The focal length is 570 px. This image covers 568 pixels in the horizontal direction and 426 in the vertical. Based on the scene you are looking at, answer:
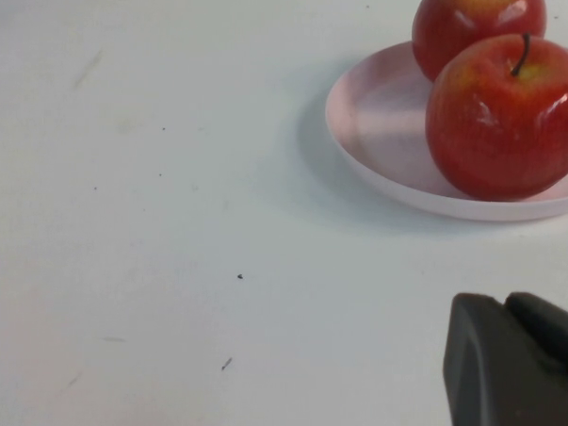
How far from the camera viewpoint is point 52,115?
413mm

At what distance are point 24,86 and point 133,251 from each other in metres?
0.223

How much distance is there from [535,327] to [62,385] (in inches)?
8.29

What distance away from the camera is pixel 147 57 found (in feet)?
1.547

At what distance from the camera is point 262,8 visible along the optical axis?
0.529 meters

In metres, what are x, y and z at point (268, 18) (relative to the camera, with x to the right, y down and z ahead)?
(-0.013, -0.173, 0.512)

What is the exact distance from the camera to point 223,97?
1.365ft

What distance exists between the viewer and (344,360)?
24.6 cm

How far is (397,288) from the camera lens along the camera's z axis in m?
0.274

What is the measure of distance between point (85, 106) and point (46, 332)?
0.670 ft

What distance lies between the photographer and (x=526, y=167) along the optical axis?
285mm

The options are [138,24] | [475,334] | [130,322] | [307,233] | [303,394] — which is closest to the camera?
[475,334]

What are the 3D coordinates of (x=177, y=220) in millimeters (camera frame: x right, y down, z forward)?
(-60, 4, 320)

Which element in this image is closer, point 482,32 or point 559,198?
point 559,198

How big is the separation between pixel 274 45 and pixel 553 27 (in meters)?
0.222

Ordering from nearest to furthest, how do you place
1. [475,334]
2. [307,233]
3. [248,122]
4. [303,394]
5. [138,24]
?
1. [475,334]
2. [303,394]
3. [307,233]
4. [248,122]
5. [138,24]

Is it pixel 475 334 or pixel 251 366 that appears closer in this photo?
pixel 475 334

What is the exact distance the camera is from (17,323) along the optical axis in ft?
0.894

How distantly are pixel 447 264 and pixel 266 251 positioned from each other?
0.300 feet

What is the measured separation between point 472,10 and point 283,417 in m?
0.250

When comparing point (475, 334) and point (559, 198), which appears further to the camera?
point (559, 198)

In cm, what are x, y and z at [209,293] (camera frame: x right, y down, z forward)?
(-3.6, 4.0, 27.9)

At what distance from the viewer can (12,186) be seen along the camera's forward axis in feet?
1.160
